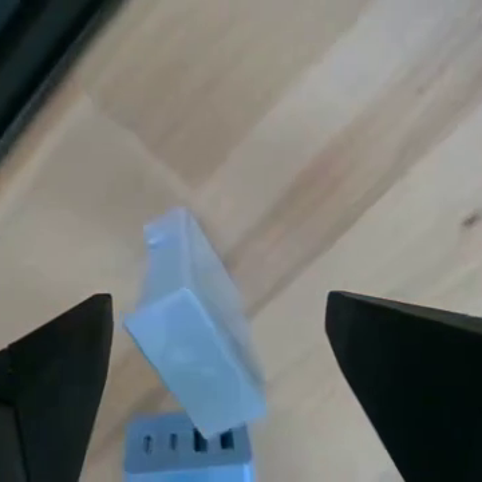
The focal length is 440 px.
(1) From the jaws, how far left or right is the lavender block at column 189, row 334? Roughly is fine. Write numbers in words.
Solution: left one centimetre
